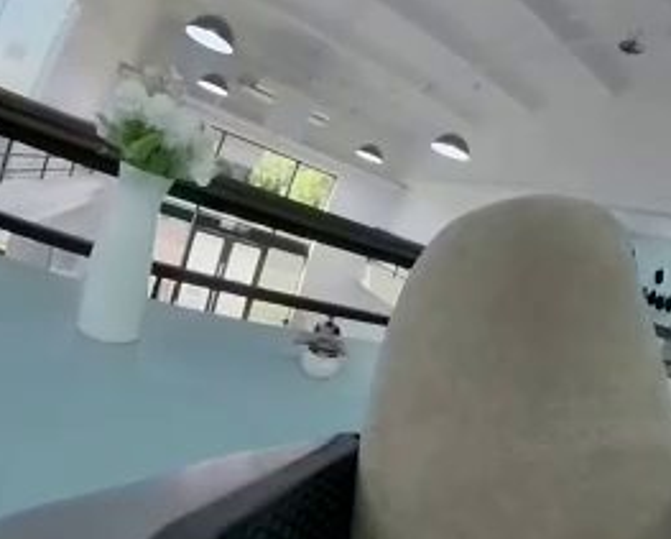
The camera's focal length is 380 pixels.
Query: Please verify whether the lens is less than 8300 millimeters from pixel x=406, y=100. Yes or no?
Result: Yes.
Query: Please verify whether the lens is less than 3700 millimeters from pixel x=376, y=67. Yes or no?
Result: No.
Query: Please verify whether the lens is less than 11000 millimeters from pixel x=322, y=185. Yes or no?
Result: Yes.
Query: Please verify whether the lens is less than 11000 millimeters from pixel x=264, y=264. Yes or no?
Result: Yes.
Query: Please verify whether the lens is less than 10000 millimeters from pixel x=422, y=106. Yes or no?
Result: Yes.
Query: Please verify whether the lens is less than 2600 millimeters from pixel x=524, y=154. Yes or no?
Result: No.
